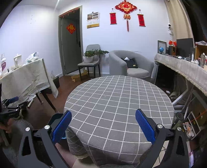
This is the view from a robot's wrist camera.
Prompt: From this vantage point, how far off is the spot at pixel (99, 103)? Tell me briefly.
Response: I'd estimate 29.7 cm.

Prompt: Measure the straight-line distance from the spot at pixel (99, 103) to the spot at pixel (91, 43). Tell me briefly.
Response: It comes to 180.4 cm.

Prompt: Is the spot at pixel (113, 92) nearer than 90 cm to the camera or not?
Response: Yes.

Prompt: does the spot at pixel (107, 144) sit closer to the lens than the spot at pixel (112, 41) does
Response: Yes.

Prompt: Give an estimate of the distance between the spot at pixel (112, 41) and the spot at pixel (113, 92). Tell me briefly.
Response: roughly 157.6 cm

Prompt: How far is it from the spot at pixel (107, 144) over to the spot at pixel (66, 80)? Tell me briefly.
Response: Close to 210.2 cm.

